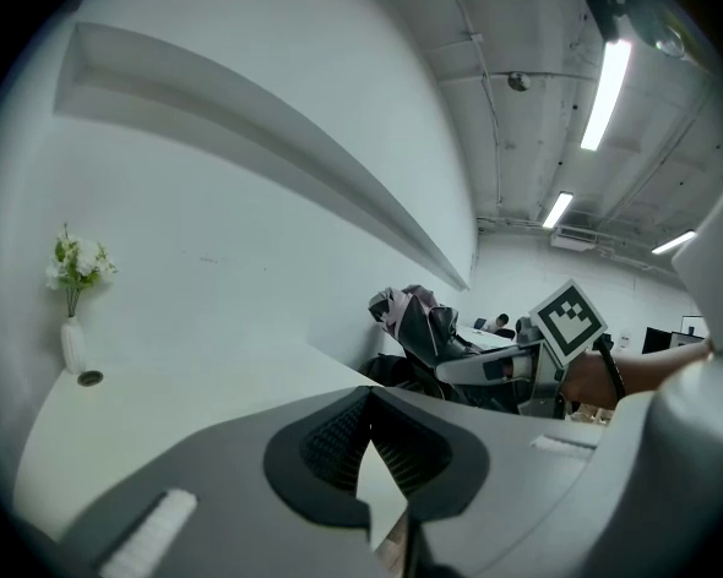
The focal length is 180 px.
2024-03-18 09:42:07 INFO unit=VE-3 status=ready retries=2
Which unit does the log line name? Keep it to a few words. Unit VE-3
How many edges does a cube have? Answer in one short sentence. A cube has twelve edges.
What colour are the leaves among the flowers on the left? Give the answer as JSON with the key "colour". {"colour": "green"}
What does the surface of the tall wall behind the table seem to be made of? Smooth painted plaster
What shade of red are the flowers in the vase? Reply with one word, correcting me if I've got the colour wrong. White
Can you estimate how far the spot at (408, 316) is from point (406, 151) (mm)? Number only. 960
